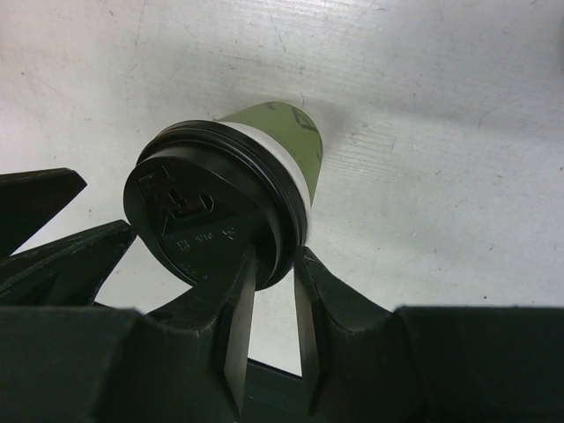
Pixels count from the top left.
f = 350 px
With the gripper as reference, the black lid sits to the left.
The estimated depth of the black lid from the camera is 14.1 centimeters.
